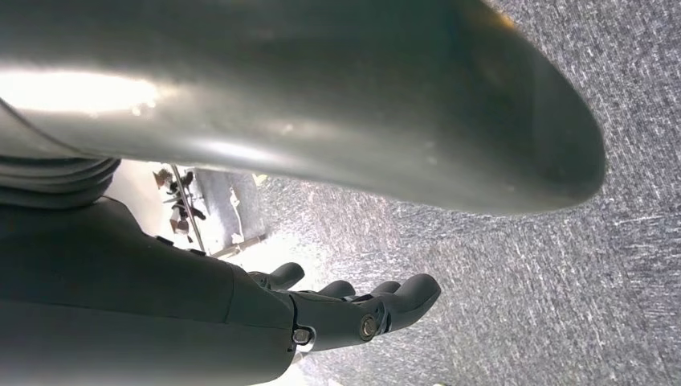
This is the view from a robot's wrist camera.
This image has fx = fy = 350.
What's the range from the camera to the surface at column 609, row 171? 533 millimeters
